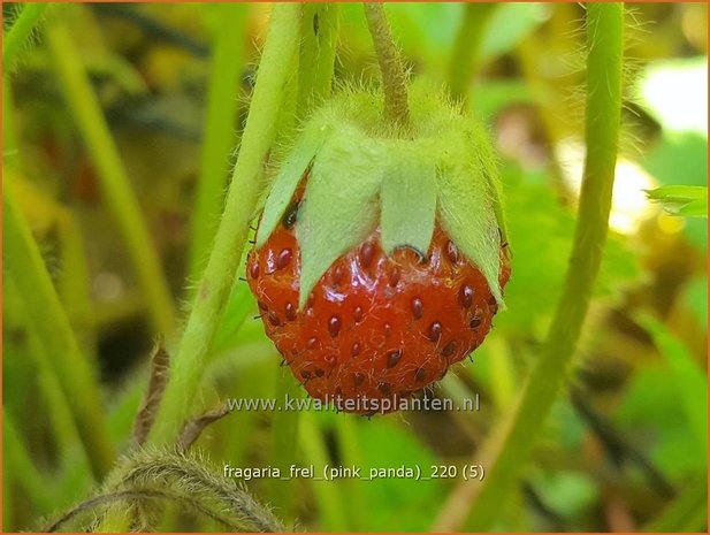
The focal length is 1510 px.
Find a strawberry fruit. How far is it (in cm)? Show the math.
Location: (380, 251)
Edge pixels: (348, 410), (414, 92)
Size in the image = sqrt((414 - 348)^2 + (410 - 92)^2) = 325 px
True size ≈ 1.9 cm
Depth = focal length * true size / size in the image = 1510 * 1.9 / 325 = 8.8 cm
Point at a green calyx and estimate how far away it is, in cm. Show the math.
Location: (389, 183)
Edge pixels: (274, 181), (497, 185)
Size in the image = sqrt((497 - 274)^2 + (185 - 181)^2) = 223 px
True size ≈ 1.3 cm
Depth = focal length * true size / size in the image = 1510 * 1.3 / 223 = 8.8 cm
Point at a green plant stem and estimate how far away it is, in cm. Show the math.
Location: (573, 293)
Edge pixels: (486, 528), (619, 4)
Size in the image = sqrt((619 - 486)^2 + (528 - 4)^2) = 541 px
True size ≈ 3.8 cm
Depth = focal length * true size / size in the image = 1510 * 3.8 / 541 = 10.6 cm
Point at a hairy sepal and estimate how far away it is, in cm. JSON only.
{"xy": [290, 178], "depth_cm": 8.5}
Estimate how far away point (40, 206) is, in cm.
15.7
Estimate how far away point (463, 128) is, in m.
0.088
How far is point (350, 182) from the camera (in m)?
0.084
